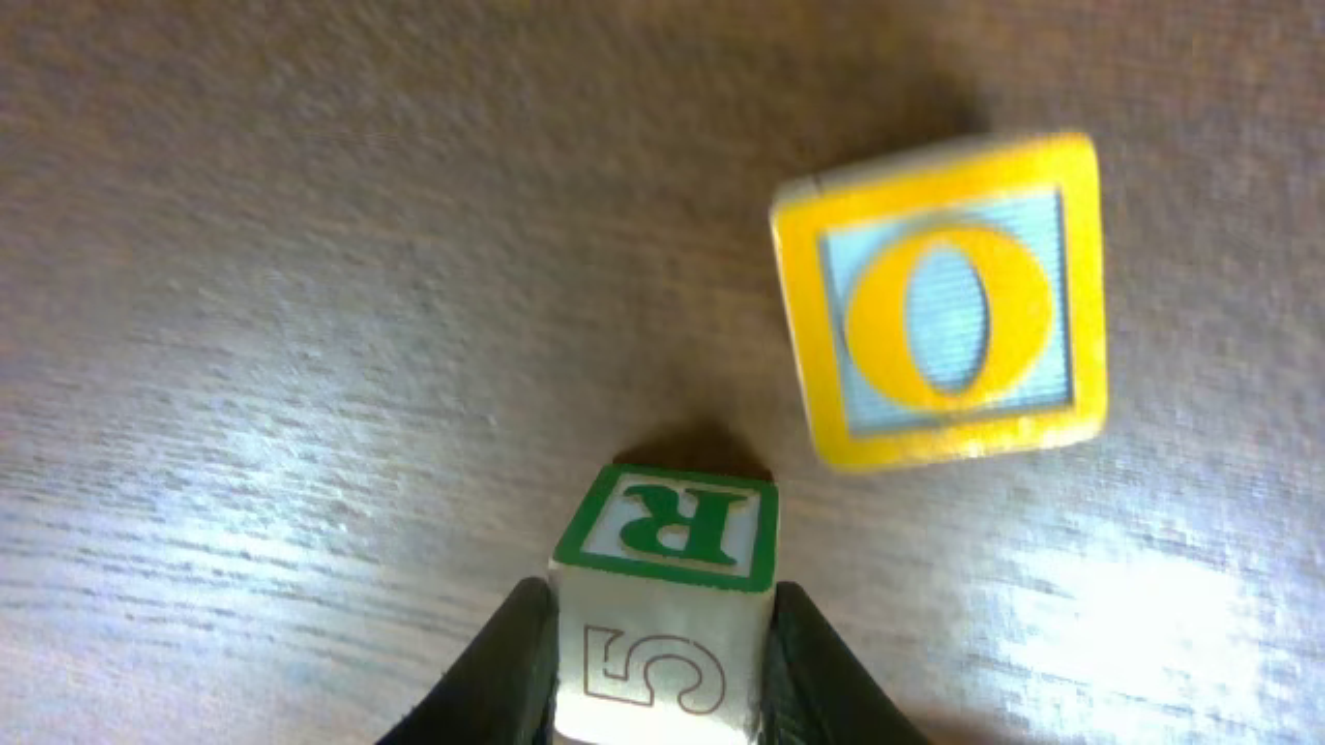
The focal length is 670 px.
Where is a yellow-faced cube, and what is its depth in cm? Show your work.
Pixel: (940, 241)
Opposite edges: (788, 322), (1101, 283)
Apparent size = √((1101 − 788)² + (322 − 283)²) = 315 px
True size ≈ 3.2 cm
Distance from the camera = focal length × true size / apparent size = 670 × 3.2 / 315 = 6.8 cm
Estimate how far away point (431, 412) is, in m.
0.120
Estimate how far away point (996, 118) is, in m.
0.090
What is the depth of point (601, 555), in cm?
8.5
